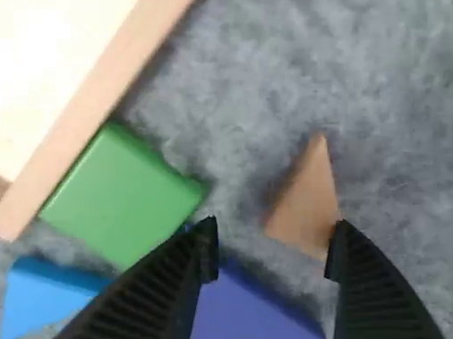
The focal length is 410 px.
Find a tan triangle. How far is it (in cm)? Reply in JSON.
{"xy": [305, 199], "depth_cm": 11.9}
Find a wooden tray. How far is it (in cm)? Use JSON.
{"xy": [109, 97], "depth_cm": 10.6}
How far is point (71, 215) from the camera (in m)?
0.12
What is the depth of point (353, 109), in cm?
11.7
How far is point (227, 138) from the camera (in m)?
0.12
